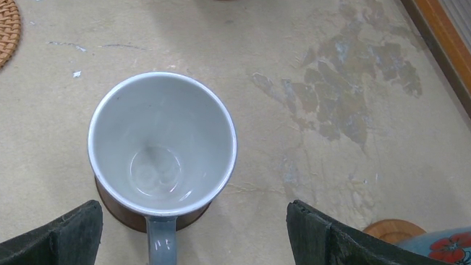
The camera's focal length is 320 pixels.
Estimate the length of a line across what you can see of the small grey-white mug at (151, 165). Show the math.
Physical size ≈ 6.3 cm
Edges: (89, 129), (212, 201)
Apparent size = sqrt((212 - 89)^2 + (201 - 129)^2) = 143 px
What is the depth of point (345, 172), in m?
0.265
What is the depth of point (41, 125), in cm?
22.7
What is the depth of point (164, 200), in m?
0.222
